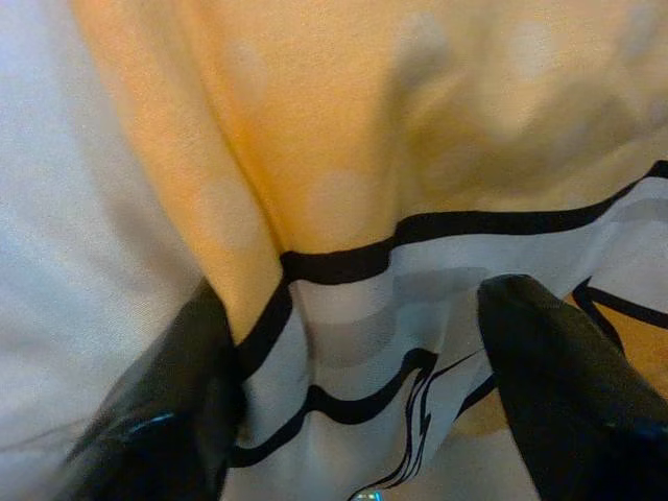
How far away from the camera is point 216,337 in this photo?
2.79 inches

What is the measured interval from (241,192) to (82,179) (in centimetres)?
3.2

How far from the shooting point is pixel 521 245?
4.70 inches

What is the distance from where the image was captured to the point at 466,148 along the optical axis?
8.8cm

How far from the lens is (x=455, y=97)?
0.078 m

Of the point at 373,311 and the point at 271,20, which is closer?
the point at 271,20

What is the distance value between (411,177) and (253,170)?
0.113 ft

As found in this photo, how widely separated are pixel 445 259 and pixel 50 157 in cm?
8.8

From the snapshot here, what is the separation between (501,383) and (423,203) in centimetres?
4.4

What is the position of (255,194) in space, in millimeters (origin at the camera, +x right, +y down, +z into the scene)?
(-14, -10, 73)

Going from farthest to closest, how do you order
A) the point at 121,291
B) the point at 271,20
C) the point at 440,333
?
the point at 440,333
the point at 121,291
the point at 271,20

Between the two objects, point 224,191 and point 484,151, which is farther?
point 484,151

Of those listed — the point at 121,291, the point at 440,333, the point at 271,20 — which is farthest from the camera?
the point at 440,333

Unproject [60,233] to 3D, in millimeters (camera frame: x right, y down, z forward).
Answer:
(-53, -3, 80)

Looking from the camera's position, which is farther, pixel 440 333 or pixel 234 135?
pixel 440 333

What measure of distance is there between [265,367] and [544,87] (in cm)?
7.9

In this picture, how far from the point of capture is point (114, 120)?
7.1 cm

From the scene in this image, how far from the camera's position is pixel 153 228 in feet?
0.259

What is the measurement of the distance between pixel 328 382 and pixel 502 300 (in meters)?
0.044

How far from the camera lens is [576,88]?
0.088 m

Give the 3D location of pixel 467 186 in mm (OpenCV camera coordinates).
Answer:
(30, -15, 97)

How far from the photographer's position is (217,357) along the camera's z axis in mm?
68

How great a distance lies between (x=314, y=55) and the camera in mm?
64
